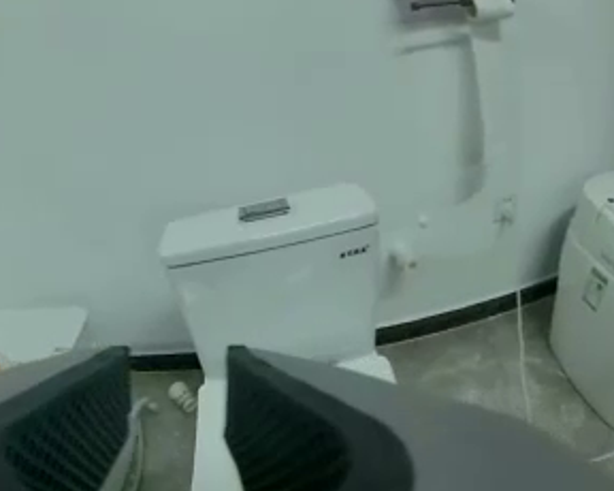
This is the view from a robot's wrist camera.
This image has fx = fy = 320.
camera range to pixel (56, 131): 628 mm
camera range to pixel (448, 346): 1183 mm
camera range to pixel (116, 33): 550 mm
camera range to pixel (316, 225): 518 mm
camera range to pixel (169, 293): 963 mm
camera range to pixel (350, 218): 527 mm
